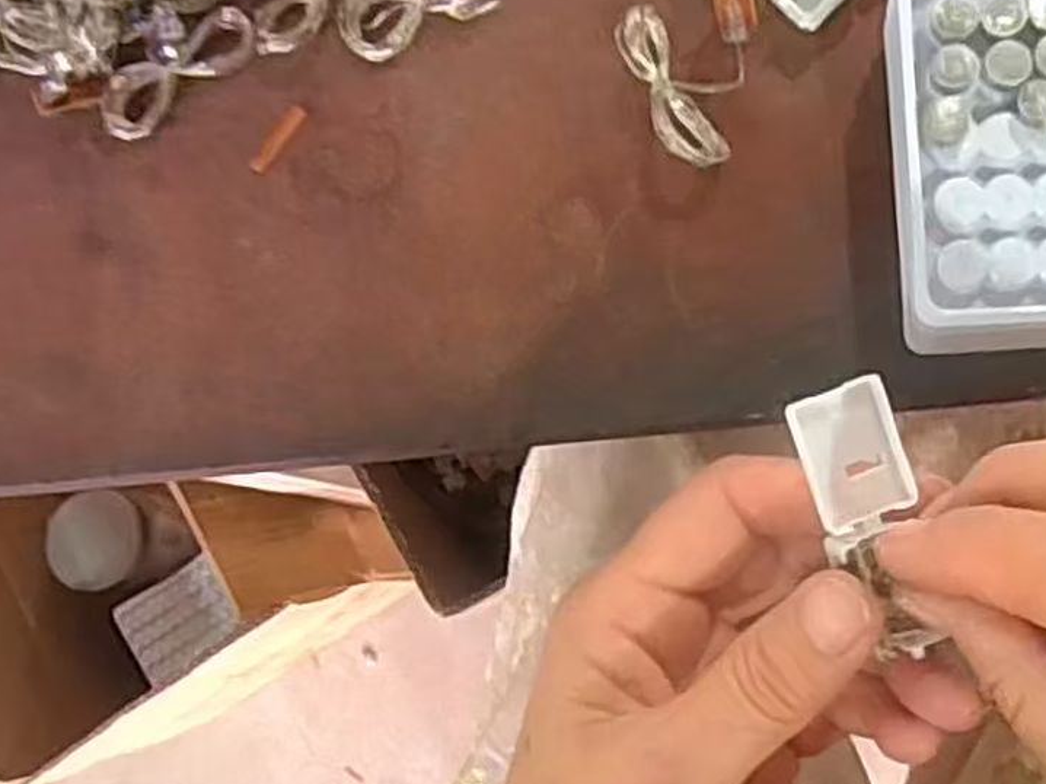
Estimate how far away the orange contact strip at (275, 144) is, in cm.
30.9
